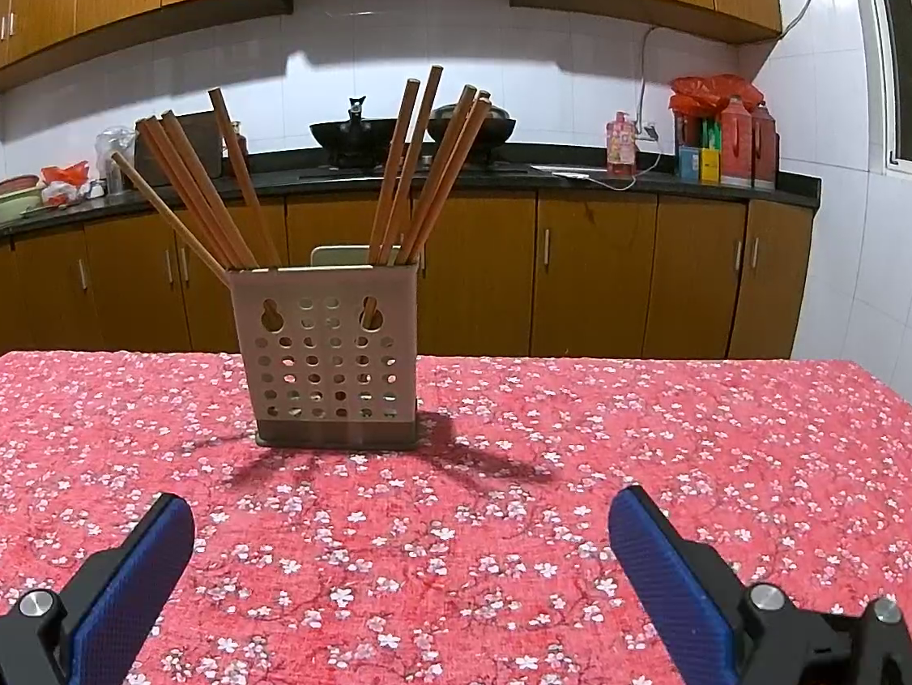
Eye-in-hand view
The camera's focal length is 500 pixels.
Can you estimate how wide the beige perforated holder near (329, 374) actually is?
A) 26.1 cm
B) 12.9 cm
B
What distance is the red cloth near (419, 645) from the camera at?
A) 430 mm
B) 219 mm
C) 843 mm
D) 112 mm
B
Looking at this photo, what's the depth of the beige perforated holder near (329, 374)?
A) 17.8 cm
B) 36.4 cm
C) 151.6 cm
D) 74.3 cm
B
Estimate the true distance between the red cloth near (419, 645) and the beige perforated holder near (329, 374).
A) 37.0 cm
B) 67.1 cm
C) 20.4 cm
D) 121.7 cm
C
